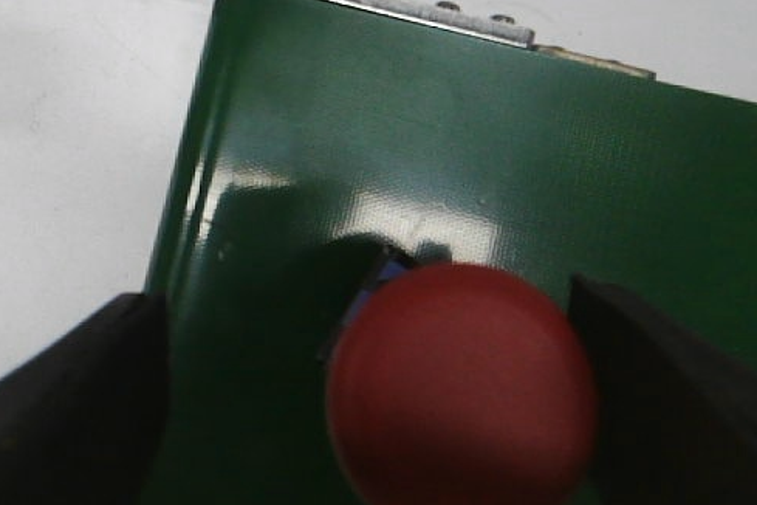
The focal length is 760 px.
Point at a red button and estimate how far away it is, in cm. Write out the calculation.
Location: (462, 401)
Endpoints: (327, 406), (595, 406)
Apparent size = 595 − 327 = 268 px
Real size ≈ 3.6 cm
Depth = focal length × real size / apparent size = 760 × 3.6 / 268 = 10.2 cm
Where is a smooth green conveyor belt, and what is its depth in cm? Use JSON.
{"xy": [349, 130], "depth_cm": 18.3}
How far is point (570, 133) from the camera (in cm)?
18.8
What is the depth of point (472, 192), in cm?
18.5
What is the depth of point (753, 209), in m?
0.190
